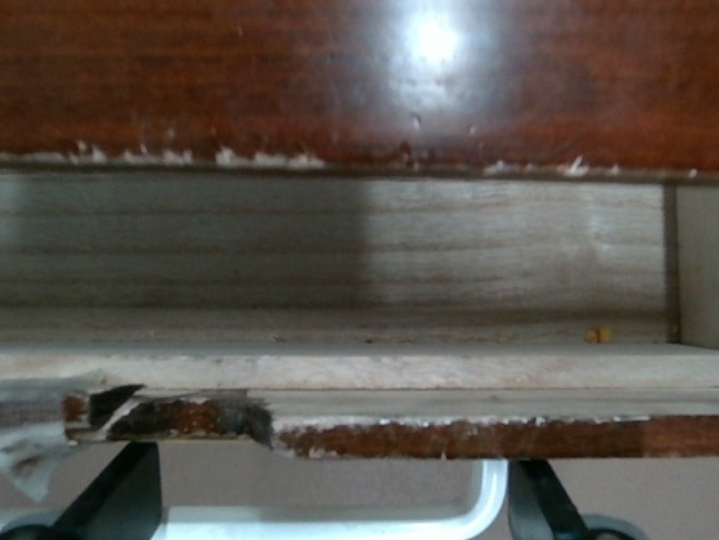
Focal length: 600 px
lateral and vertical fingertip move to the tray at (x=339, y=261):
0.0 cm to the right, 5.7 cm up
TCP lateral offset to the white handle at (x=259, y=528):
2.8 cm to the left
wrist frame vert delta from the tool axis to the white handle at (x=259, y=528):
3.4 cm down
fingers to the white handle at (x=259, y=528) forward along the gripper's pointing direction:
3.2 cm
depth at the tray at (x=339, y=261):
17.9 cm
